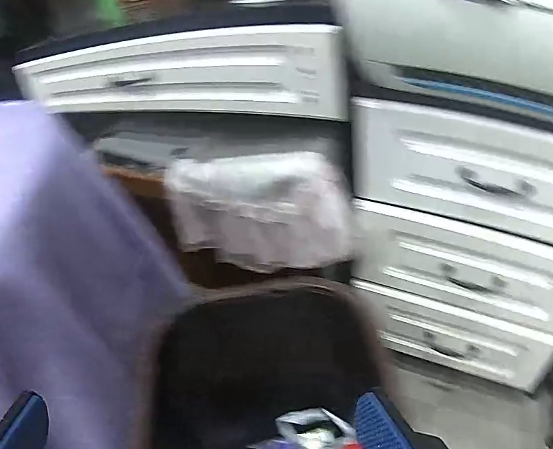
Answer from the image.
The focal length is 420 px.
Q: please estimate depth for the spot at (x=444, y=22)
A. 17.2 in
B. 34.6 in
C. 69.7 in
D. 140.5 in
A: A.
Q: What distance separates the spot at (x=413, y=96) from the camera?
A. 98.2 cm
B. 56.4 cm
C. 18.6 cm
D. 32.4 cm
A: B.
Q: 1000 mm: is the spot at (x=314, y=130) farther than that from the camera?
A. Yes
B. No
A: B.
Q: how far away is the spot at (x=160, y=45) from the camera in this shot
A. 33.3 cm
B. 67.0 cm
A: B.
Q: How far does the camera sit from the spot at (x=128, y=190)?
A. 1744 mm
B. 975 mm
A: B.
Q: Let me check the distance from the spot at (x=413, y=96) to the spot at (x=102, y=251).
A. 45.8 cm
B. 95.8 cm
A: A.
